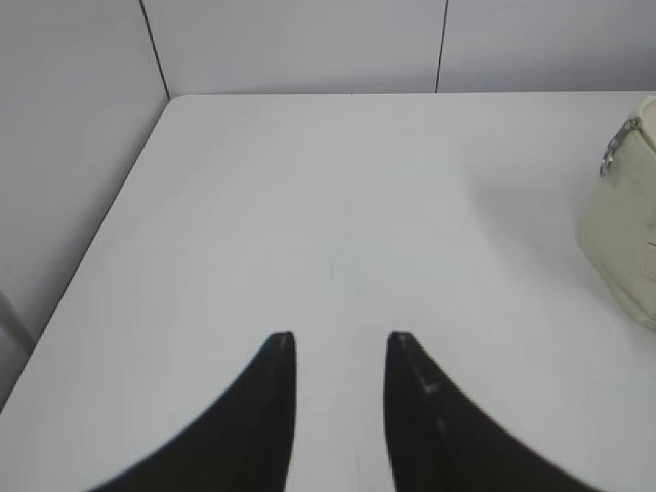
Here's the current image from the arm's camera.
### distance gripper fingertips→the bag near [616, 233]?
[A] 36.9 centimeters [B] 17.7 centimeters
[A] 36.9 centimeters

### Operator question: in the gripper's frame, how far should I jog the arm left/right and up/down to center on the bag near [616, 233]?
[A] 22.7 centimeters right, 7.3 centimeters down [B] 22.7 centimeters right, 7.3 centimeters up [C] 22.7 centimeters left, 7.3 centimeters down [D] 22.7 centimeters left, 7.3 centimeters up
[A] 22.7 centimeters right, 7.3 centimeters down

